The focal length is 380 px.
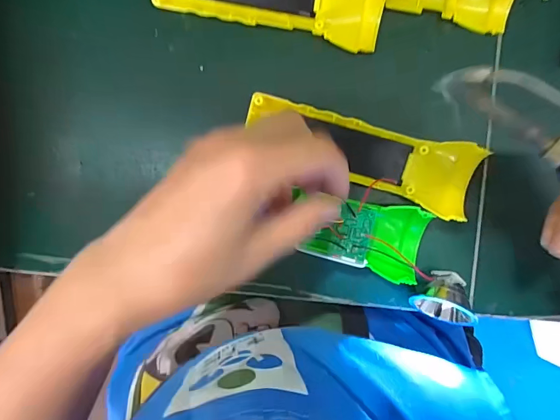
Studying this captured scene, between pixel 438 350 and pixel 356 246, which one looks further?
pixel 438 350

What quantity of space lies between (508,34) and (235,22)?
0.20m

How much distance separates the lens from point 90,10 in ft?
0.92

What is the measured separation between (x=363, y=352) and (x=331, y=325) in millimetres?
97

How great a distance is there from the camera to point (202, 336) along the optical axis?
35.0 cm

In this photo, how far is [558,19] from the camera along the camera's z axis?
0.26 meters

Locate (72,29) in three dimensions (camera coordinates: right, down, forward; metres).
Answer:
(-0.155, -0.136, 0.279)

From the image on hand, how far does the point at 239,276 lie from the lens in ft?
0.60

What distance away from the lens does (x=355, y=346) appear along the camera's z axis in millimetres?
238

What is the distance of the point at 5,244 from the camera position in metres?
0.30

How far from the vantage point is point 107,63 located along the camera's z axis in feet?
0.92

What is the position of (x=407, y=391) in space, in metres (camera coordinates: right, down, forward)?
(0.069, 0.098, 0.205)

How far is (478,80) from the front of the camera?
0.560 feet

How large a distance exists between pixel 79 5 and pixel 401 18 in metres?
0.24

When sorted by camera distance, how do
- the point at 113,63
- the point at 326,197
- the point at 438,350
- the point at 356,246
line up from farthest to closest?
the point at 438,350
the point at 113,63
the point at 356,246
the point at 326,197

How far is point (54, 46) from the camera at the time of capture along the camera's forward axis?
0.28m

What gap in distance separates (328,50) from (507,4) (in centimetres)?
12.5

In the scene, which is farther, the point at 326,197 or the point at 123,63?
the point at 123,63

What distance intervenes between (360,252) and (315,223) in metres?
0.06

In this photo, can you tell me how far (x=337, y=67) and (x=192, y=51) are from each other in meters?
0.11

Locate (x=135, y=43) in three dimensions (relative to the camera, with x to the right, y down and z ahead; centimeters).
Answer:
(-10.8, -12.5, 27.9)

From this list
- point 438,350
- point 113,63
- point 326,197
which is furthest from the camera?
point 438,350
